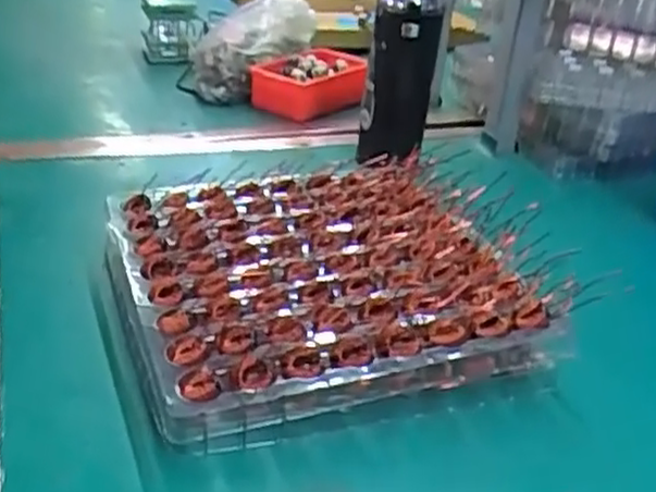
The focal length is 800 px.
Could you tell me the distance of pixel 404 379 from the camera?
0.529 m

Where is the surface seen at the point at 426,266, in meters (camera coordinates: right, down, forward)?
(0.076, 0.016, 0.624)

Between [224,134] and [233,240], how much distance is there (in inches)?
15.09

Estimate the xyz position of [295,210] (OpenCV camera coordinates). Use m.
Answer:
(-0.027, -0.029, 0.666)

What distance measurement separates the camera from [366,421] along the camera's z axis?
53.2 cm

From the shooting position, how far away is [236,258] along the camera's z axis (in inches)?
24.16

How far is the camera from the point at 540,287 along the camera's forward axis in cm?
57.7

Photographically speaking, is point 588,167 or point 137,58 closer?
point 588,167

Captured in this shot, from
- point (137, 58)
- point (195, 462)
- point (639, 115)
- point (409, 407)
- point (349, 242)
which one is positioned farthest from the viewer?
point (137, 58)

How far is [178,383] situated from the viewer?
0.497 m

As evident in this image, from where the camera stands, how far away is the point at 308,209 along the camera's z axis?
0.666 meters

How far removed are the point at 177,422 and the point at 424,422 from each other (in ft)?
0.570

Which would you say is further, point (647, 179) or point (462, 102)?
point (462, 102)

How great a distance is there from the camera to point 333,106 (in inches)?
45.95

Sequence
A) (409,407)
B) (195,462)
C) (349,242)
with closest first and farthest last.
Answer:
(195,462), (409,407), (349,242)

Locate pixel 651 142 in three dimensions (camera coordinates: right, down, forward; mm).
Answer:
(389, -125, 1002)

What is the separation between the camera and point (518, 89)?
1031 millimetres

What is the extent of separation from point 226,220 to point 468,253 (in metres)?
0.193

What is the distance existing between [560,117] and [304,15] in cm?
33.7

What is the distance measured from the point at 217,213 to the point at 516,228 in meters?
0.238

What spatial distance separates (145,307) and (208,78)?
0.528m

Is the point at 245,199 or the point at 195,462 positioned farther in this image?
the point at 245,199

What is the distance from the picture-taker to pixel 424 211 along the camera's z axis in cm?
69.0
